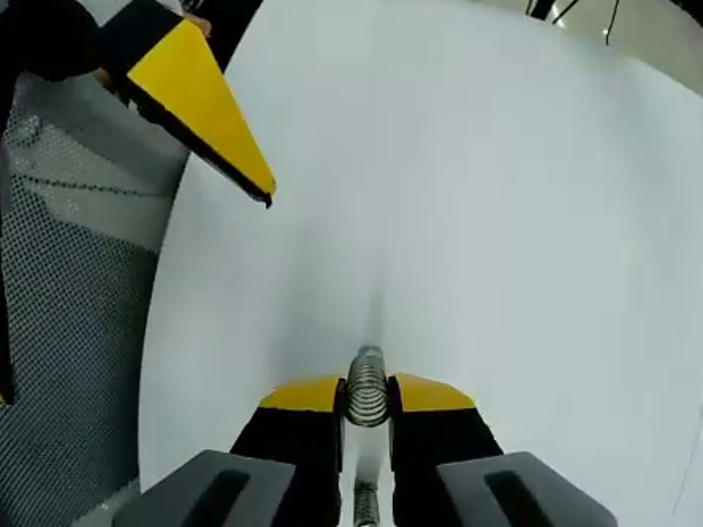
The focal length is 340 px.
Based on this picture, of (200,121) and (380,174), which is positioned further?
(380,174)

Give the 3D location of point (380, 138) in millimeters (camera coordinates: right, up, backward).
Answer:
(24, 100, -256)

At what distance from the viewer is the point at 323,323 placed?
8.87 inches

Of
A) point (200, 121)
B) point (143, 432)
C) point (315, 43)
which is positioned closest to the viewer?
point (200, 121)

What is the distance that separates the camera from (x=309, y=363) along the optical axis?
22.0 cm

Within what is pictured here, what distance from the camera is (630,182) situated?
0.244m

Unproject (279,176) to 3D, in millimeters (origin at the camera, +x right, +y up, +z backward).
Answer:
(-56, 67, -250)

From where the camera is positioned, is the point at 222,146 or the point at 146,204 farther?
the point at 146,204

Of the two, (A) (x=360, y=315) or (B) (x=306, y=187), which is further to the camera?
(B) (x=306, y=187)

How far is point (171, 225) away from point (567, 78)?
0.422 meters

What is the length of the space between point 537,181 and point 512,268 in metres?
0.082

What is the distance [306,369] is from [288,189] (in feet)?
0.435

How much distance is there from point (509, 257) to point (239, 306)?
0.199m

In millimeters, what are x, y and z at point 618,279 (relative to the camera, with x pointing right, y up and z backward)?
(231, -20, -225)

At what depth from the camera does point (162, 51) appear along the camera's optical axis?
60 millimetres

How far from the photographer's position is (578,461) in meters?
0.193

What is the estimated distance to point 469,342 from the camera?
0.721ft

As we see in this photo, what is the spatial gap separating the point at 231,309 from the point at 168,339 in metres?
0.059

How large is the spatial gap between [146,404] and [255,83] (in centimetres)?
29.7

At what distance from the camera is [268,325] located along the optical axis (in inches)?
8.89

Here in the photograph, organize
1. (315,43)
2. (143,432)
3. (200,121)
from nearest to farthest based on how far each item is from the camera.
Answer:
(200,121)
(143,432)
(315,43)

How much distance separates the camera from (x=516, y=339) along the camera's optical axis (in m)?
0.219

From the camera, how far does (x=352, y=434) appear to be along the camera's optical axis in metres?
0.208
